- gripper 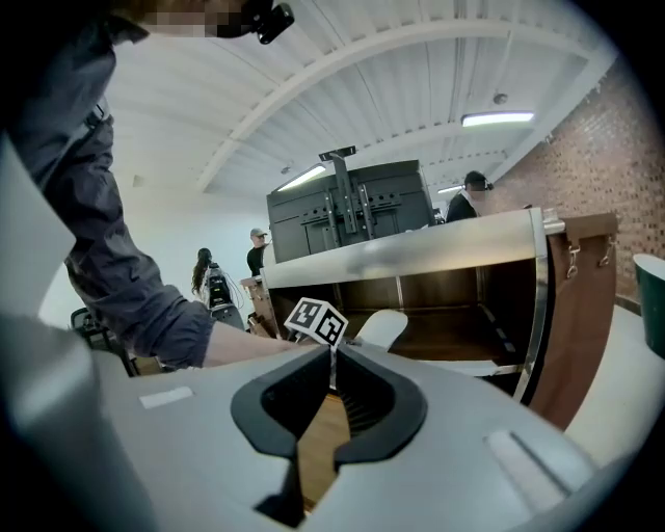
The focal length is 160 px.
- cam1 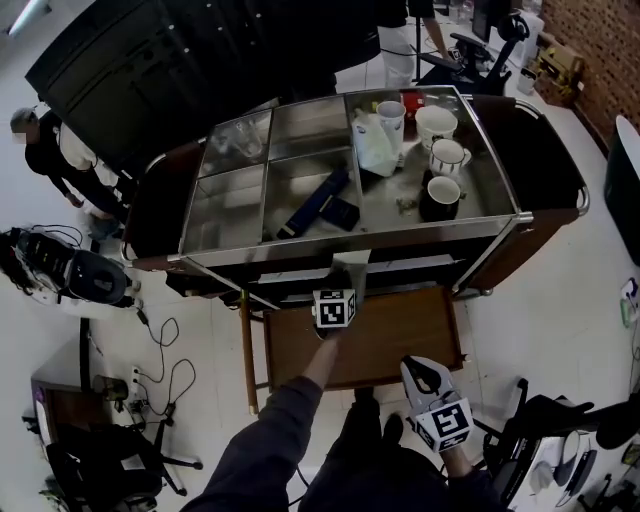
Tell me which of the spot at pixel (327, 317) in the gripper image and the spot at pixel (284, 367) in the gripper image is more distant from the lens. the spot at pixel (327, 317) in the gripper image
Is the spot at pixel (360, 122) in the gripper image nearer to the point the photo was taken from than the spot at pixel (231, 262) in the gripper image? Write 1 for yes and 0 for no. 1
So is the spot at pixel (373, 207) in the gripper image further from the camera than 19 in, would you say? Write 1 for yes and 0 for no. 1
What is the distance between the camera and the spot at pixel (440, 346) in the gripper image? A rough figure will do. around 14 in
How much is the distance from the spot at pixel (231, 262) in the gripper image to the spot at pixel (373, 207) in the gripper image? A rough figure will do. around 104 in
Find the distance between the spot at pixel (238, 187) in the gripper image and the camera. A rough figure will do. around 104 in
